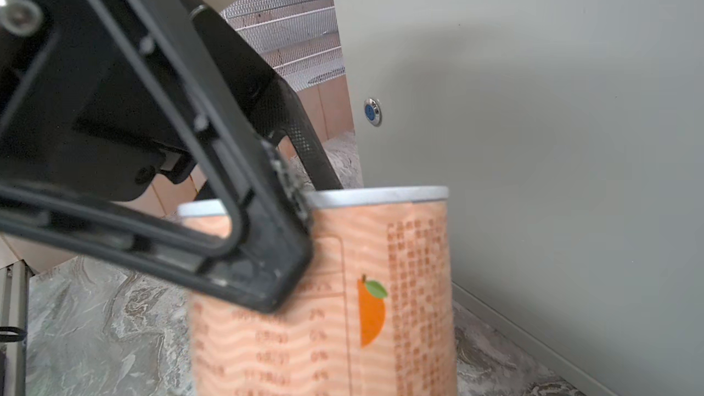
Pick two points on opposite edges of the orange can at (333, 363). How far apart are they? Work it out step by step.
Physical span ≈ 6.0 cm
Endpoints: (192, 370), (455, 357)
Span in pixels = √((455 − 192)² + (370 − 357)²) = 263 px
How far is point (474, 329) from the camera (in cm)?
35.5
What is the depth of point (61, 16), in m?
0.067
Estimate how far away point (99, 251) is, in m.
0.068
